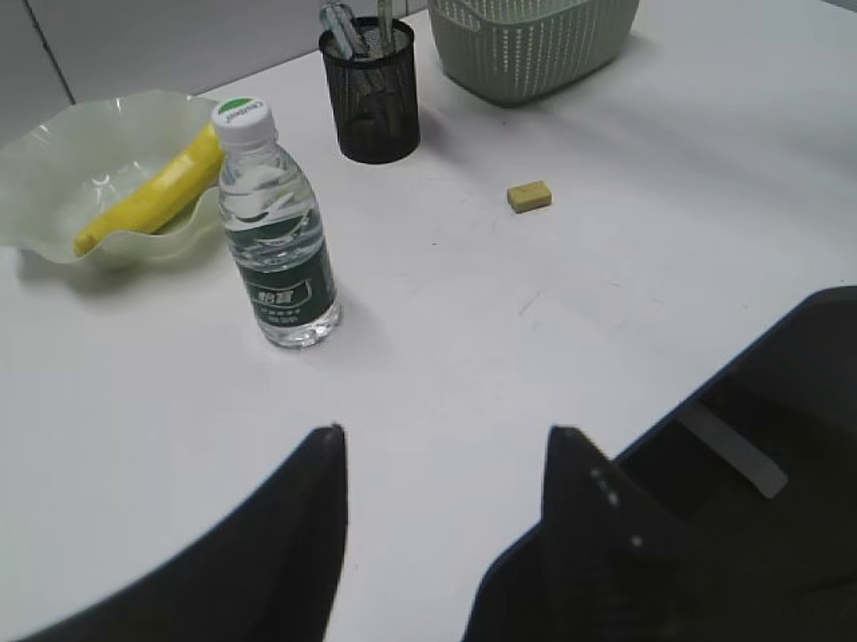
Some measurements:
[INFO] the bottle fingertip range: 27.7 centimetres
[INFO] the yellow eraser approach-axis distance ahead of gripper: 42.8 centimetres
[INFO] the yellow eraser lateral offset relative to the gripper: right by 7.6 centimetres
